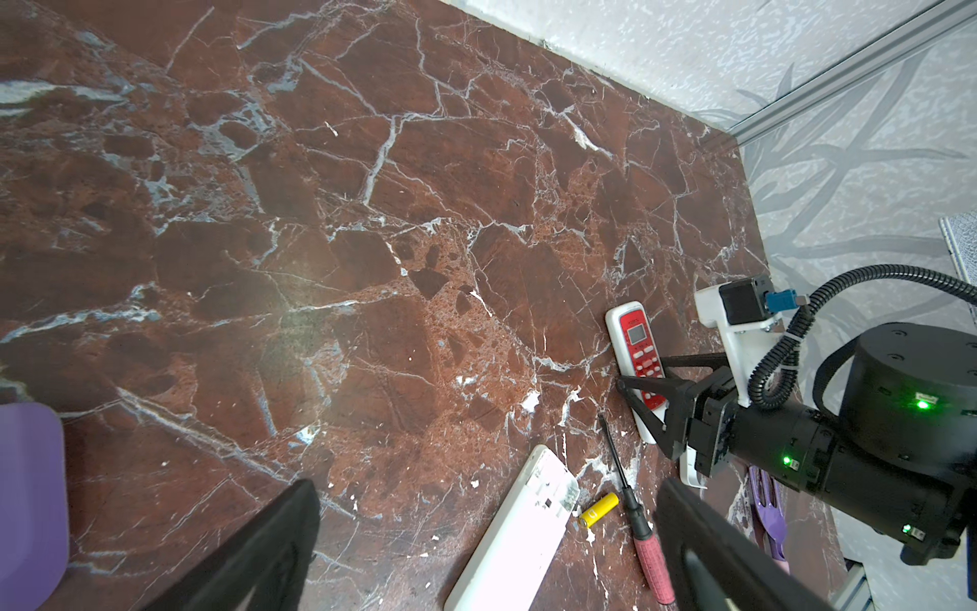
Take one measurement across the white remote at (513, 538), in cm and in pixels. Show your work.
Physical span ≈ 5.6 cm
Edge pixels: (489, 525), (552, 561)
Span in the image = √((552 - 489)² + (561 - 525)²) = 73 px
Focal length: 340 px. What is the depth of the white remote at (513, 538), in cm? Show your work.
Distance from the camera = focal length × physical span / span in the image = 340 × 5.6 / 73 = 26.1 cm
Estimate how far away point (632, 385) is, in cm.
33.7
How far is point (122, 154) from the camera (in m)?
0.19
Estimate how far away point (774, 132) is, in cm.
64.3
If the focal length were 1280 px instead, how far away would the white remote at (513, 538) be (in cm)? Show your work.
Distance from the camera = focal length × physical span / span in the image = 1280 × 5.6 / 73 = 98.2 cm
